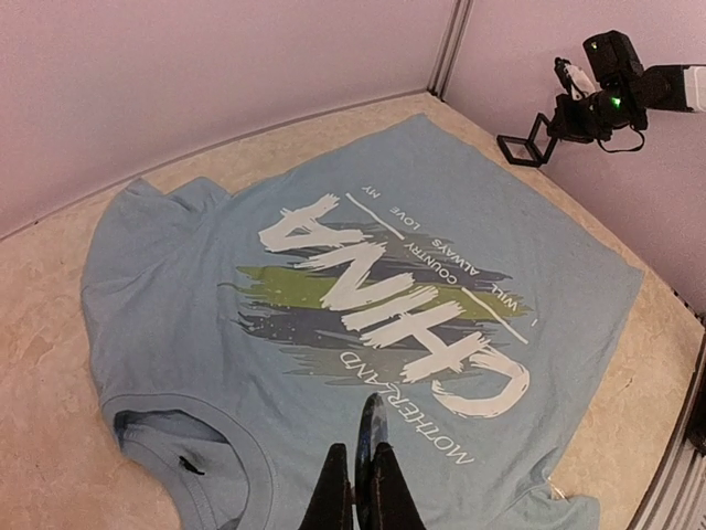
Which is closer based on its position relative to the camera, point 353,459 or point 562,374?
point 353,459

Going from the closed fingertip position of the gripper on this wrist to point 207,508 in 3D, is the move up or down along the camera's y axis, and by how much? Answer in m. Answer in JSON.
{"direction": "down", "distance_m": 0.138}

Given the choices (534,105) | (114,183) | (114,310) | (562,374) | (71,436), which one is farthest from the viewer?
(534,105)

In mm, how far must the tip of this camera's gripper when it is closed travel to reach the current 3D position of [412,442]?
245

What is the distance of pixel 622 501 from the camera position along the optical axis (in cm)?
28.3

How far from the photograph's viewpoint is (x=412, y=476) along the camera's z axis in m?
0.291

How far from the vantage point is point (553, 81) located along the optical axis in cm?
59.8

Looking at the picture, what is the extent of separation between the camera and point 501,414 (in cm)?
33.7

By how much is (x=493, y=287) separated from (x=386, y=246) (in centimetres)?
13.5

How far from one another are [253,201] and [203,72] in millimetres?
204

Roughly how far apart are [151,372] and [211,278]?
11.6 cm

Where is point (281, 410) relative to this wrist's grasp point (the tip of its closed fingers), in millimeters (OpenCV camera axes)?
(-63, 72, 218)

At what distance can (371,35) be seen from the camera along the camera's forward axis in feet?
1.961

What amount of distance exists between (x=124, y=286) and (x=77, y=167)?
212 millimetres

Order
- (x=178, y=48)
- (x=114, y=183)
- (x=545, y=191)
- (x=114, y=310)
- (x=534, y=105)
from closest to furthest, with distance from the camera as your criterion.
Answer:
(x=114, y=310) < (x=178, y=48) < (x=114, y=183) < (x=545, y=191) < (x=534, y=105)

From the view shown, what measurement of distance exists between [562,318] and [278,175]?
0.407 metres

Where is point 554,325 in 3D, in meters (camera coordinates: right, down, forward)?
(0.235, 0.070, 0.415)

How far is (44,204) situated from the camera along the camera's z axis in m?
0.413

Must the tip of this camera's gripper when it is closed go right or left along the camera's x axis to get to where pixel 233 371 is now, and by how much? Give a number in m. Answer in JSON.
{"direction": "left", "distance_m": 0.109}

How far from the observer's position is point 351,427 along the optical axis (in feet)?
1.027

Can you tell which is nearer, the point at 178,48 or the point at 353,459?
the point at 353,459

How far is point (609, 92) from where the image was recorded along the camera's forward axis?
16.38 inches

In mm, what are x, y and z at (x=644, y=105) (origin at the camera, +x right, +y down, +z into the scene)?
(372, -205, 373)

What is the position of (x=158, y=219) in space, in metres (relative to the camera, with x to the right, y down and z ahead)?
(-0.226, -0.054, 0.410)

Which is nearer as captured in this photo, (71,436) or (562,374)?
(71,436)

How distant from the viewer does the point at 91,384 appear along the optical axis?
0.957 ft

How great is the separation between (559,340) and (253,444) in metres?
0.343
